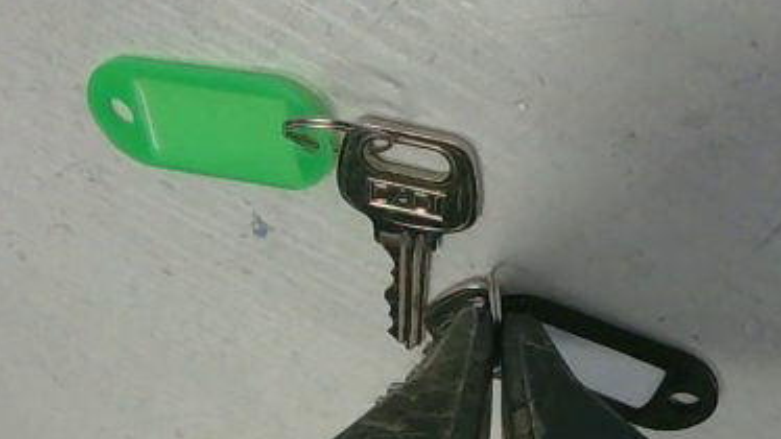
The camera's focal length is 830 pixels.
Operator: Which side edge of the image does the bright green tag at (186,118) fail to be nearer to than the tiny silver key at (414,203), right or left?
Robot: right
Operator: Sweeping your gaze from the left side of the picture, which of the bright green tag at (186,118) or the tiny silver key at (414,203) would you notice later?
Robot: the tiny silver key
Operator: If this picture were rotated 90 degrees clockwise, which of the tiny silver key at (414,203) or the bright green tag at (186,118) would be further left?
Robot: the tiny silver key
